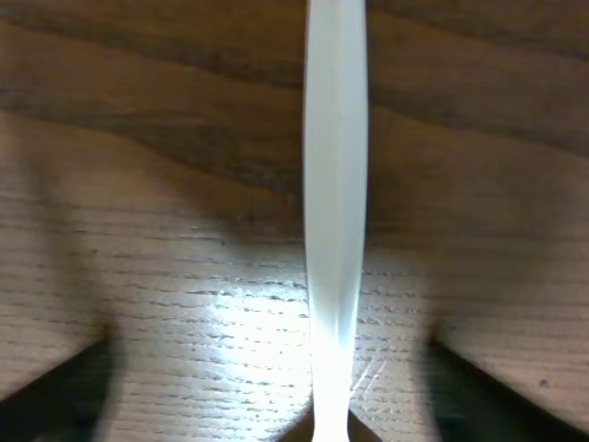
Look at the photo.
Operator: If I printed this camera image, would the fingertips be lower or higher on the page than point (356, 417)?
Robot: higher
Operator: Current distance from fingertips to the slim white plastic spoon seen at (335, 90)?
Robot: 2.5 in
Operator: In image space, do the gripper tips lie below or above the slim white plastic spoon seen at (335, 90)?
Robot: below
